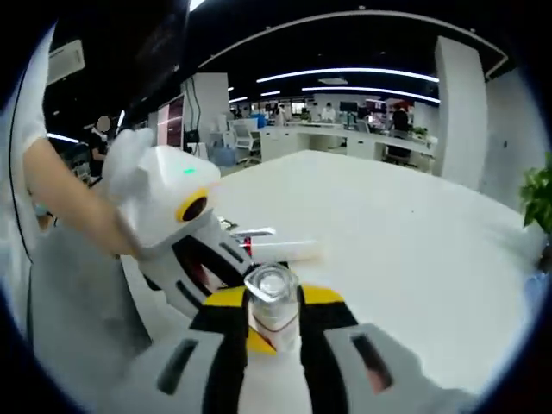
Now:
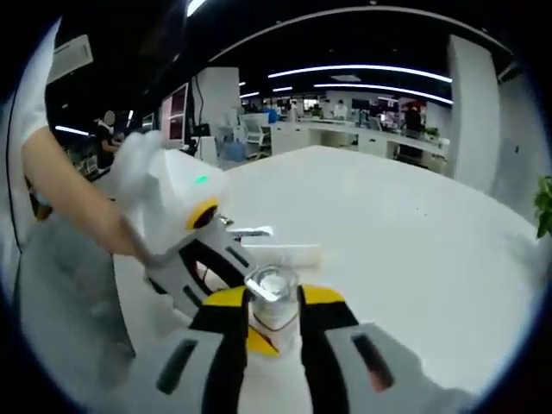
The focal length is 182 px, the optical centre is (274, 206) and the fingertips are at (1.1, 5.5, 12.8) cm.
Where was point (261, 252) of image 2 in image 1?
[260, 250]
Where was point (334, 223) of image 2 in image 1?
[328, 222]
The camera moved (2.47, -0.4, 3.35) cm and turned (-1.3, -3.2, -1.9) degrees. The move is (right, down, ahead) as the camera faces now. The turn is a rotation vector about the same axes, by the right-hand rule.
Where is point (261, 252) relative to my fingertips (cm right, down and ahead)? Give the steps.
In image 1: (260, 250)
Lens distortion: small
With the camera's turn undone = (260, 250) rotated by (1.3, 3.2, 1.9) degrees = (269, 245)
Shift in x = 269 - 261 = 8 px, too small to triangulate
Depth ~ 25.1 cm
Right of the camera ~ -1.8 cm
Down from the camera ~ 6.5 cm
From the fingertips = (right, down, depth) - fingertips = (-1.8, 6.5, 25.1) - (1.1, 5.5, 12.8) = (-2.9, 1.0, 12.3) cm
If I closed now, would that point be between the fingertips? no
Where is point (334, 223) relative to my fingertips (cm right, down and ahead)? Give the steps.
In image 1: (328, 222)
Lens distortion: small
With the camera's turn undone = (328, 222) rotated by (1.3, 3.2, 1.9) degrees = (339, 220)
Shift in x = 339 - 334 = 5 px, too small to triangulate
Depth ~ 35.7 cm
Right of the camera ~ 12.3 cm
Down from the camera ~ 3.6 cm
From the fingertips = (right, down, depth) - fingertips = (12.3, 3.6, 35.7) - (1.1, 5.5, 12.8) = (11.2, -1.9, 22.9) cm
If I closed now, would that point be between the fingertips? no
